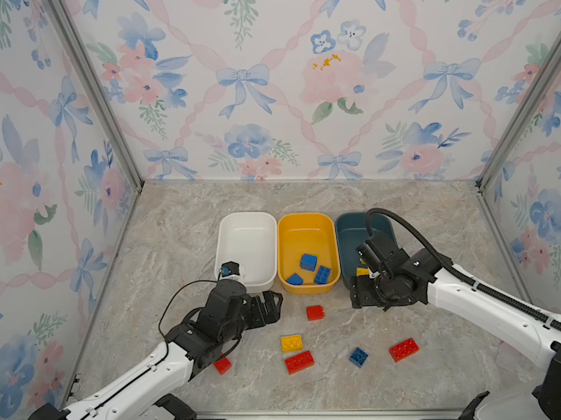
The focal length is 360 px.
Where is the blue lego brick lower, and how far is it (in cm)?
(308, 262), 101.2 cm
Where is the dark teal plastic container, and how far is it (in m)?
(353, 229), 1.094 m
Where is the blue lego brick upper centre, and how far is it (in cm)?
(323, 274), 98.6 cm
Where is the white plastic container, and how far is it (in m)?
(249, 238), 1.093 m
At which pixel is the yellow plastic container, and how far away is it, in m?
(316, 234), 1.081 m
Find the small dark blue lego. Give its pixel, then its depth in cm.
(358, 357), 84.7 cm
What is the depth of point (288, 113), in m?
1.067
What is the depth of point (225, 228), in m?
1.047
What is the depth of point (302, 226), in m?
1.071
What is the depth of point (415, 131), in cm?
112.1
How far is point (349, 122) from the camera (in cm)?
109.1
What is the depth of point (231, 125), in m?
1.103
